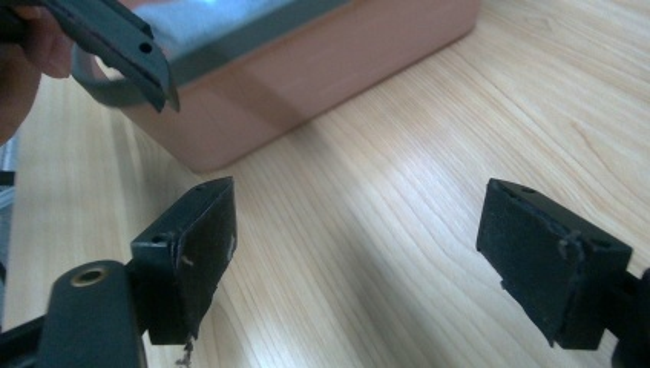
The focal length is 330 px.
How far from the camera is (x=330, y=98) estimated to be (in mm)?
223

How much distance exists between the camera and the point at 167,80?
9.6 cm

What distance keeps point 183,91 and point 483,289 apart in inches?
6.86

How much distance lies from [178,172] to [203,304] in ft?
0.595

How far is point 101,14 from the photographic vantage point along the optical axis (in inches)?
3.63

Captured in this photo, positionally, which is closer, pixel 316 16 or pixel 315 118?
pixel 316 16

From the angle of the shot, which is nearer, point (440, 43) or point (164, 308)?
point (164, 308)

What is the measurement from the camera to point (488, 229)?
9.1 cm

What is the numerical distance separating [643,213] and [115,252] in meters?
0.288

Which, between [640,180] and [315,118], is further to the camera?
[315,118]

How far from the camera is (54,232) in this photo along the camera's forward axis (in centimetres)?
22.8

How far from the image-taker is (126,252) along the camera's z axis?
0.207m

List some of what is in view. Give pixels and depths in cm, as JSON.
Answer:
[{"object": "bin", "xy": [322, 69], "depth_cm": 20.1}]

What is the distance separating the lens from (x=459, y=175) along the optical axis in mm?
187

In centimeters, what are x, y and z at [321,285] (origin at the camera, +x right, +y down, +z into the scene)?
(-0.1, 5.2, 17.1)

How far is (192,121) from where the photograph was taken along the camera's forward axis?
185mm

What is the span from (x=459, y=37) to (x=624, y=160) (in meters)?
0.130

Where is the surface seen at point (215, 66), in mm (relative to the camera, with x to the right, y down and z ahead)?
(-53, -58, 162)
